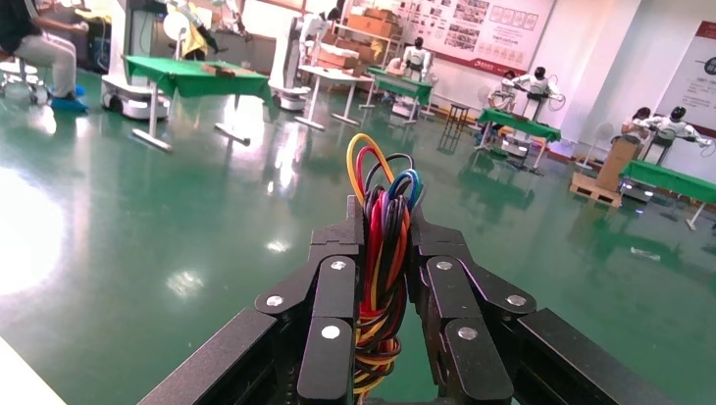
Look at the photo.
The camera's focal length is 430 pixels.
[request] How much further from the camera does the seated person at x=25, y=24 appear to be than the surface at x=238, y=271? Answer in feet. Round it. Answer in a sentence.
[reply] Depth difference is 3 feet.
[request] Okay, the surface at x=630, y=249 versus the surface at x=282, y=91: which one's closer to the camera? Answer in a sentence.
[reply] The surface at x=630, y=249 is closest.
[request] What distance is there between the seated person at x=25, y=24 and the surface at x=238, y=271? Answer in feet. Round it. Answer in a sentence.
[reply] I'd say 9 feet.
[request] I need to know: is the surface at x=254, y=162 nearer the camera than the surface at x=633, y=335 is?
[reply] nope
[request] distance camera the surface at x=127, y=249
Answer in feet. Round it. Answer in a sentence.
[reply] The depth is 7 feet.
